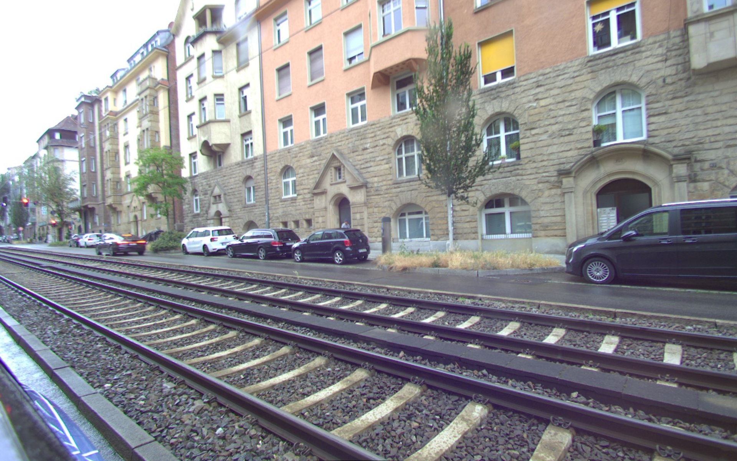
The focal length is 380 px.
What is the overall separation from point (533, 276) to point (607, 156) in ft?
18.1

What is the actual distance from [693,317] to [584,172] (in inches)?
262

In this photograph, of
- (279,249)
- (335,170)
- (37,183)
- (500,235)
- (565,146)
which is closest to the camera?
(565,146)

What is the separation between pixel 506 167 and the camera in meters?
15.5

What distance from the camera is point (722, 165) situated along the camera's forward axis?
11.3 metres

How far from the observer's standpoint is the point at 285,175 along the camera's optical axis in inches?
1016

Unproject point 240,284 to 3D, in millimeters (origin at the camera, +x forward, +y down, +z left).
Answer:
(11364, 1597, 3639)

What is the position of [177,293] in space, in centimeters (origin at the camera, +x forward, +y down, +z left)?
(905, 148, 439)

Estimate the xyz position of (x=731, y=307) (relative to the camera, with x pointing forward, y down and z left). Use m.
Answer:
(6.38, 1.27, -6.13)

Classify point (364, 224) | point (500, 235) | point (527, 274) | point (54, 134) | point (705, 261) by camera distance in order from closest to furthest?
point (705, 261) < point (527, 274) < point (500, 235) < point (364, 224) < point (54, 134)

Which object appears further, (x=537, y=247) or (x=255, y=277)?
(x=537, y=247)

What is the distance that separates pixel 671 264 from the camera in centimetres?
850

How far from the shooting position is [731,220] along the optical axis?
7.90 meters

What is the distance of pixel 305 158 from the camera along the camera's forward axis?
23507mm

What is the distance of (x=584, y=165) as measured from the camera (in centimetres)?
1364

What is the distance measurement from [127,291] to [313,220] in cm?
1395

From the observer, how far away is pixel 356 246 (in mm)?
15672

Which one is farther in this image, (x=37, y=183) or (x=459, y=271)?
(x=37, y=183)

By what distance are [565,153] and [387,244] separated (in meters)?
7.67

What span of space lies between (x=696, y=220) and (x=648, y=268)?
133 cm

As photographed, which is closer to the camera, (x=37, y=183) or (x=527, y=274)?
(x=527, y=274)

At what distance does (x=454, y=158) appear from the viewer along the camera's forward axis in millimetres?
13298

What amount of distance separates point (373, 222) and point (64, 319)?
48.1 feet
